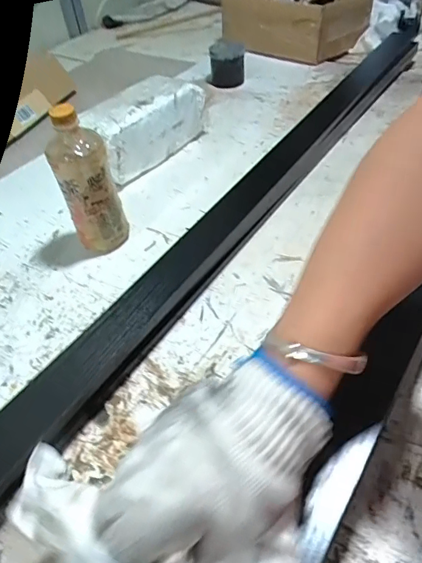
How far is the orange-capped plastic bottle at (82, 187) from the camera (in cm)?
59.1
